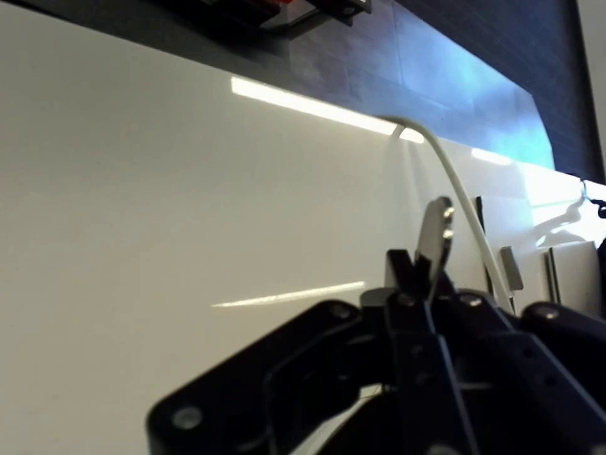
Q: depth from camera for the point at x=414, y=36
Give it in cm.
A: Somewhere near 221.8 cm.
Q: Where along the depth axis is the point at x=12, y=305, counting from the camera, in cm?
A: The point at x=12, y=305 sits about 19.3 cm away.
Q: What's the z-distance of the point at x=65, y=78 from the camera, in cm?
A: It's 22.2 cm away.
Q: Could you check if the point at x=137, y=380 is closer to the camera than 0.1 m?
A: no
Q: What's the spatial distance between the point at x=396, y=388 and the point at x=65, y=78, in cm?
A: Roughly 21.2 cm in a straight line.
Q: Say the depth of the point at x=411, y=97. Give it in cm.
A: The depth is 210.7 cm.
